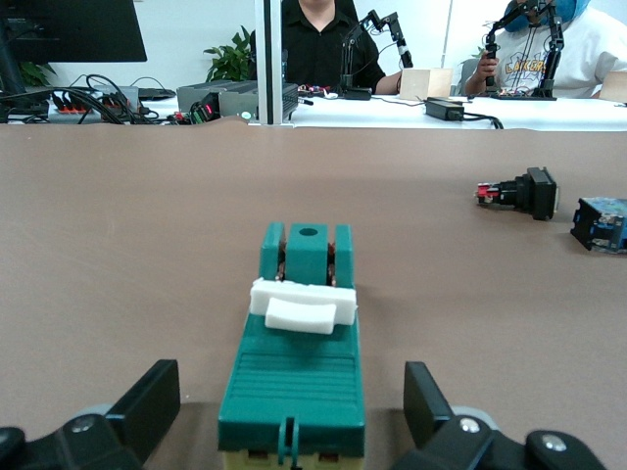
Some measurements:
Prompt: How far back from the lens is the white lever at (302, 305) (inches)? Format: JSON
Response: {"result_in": 5.3}

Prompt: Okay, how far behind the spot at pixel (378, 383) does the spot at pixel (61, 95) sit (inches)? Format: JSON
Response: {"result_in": 21.5}

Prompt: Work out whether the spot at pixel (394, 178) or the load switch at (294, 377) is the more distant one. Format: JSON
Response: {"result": "spot at pixel (394, 178)"}

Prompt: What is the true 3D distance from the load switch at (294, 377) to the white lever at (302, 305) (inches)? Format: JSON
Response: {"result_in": 1.0}

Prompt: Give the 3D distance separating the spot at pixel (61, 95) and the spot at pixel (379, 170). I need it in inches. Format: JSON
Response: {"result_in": 25.3}

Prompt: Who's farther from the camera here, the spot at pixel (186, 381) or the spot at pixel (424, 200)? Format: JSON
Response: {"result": "spot at pixel (424, 200)"}

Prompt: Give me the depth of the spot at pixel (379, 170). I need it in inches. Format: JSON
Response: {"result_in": 17.6}

